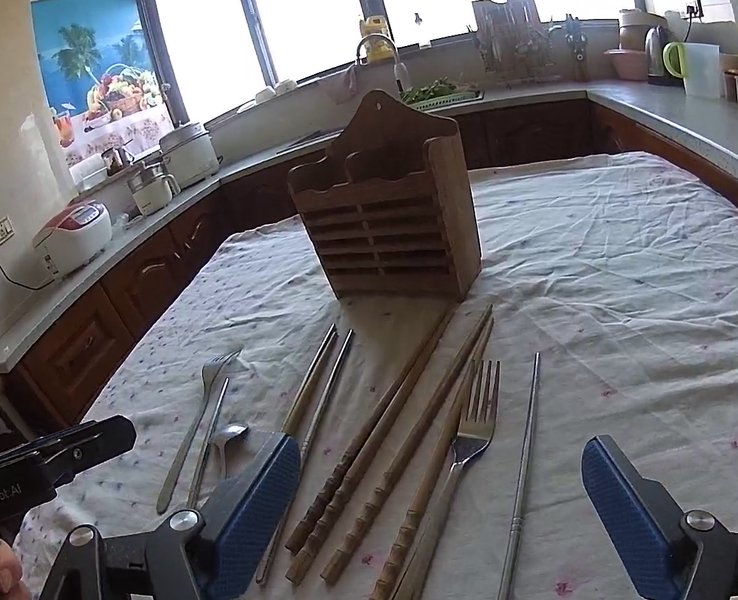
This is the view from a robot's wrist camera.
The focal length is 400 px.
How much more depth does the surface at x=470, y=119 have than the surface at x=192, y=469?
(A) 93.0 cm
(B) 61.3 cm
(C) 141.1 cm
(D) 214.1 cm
A

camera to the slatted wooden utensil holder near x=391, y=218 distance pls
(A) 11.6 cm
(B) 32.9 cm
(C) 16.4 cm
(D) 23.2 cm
B

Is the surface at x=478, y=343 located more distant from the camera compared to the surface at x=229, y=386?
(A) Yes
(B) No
B

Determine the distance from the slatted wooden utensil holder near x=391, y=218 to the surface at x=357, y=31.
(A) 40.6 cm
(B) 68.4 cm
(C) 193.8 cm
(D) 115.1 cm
C

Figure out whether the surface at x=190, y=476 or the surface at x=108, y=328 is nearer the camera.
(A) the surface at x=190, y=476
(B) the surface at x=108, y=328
A

